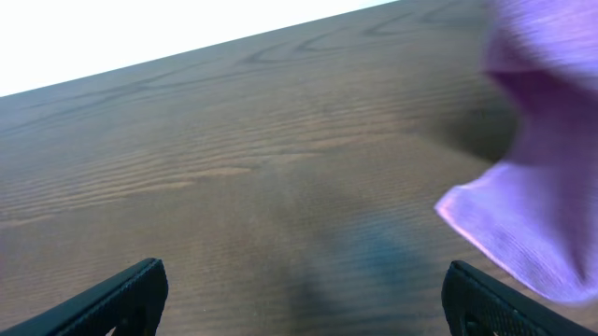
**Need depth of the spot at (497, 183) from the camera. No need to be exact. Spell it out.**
Two hundred fifty-four millimetres.

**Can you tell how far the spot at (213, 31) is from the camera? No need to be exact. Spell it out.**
Five hundred sixty-one millimetres.

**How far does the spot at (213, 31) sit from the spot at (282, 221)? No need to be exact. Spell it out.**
Four hundred forty-six millimetres.

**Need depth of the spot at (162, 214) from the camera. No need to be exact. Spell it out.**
Two hundred ninety-eight millimetres.

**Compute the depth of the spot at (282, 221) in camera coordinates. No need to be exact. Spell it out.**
Two hundred sixty-eight millimetres.

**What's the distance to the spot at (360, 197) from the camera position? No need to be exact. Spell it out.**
Two hundred seventy millimetres.

